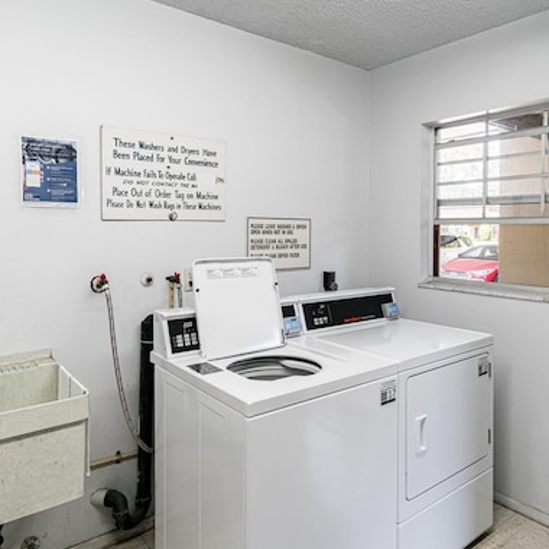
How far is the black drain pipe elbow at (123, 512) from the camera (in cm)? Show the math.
Opposite edges: (90, 499), (147, 516)
Real span ≈ 26.0 cm
Span in pixels = √((147 - 90)² + (516 - 499)²) = 59 px
Focal length ≈ 460 px
Depth = focal length · real span / span in pixels = 460 · 26.0 / 59 = 202.7 cm
